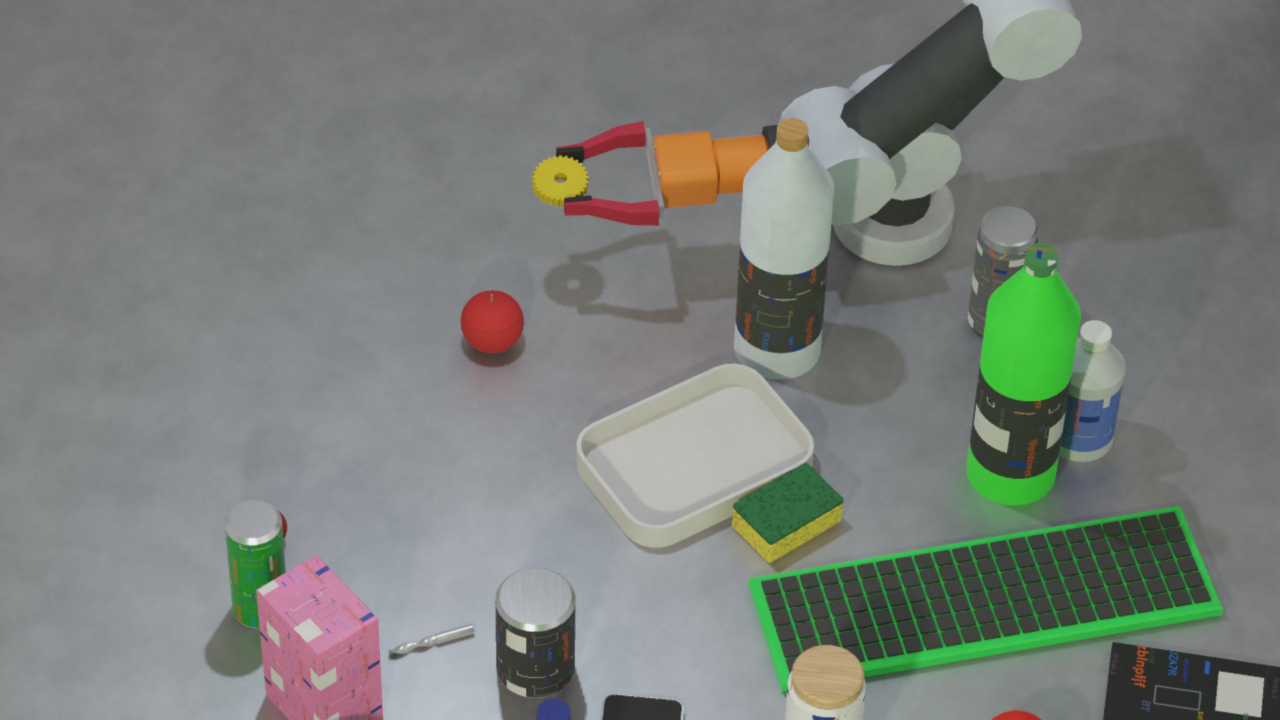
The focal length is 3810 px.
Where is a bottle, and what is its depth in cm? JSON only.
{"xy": [1023, 382], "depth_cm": 359.6}
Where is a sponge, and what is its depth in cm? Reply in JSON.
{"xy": [787, 512], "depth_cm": 367.5}
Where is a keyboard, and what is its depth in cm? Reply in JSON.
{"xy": [990, 594], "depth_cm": 363.4}
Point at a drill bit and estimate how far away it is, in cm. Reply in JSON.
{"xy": [435, 639], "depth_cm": 359.8}
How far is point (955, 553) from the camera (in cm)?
366.7
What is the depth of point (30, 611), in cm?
361.9
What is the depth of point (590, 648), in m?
3.60
